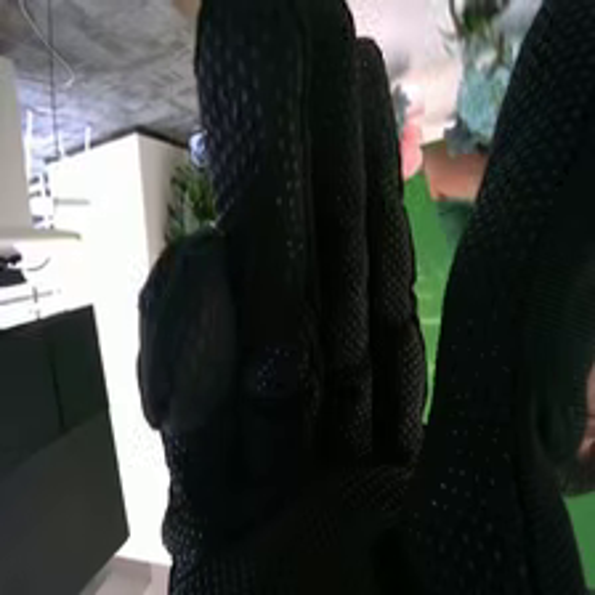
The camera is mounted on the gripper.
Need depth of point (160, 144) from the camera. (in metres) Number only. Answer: 2.360
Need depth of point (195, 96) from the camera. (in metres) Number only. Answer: 1.978
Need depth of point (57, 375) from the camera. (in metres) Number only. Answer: 0.604
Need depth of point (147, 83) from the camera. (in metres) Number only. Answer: 1.780
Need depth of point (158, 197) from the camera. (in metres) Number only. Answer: 2.349
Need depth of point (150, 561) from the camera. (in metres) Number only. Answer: 2.590
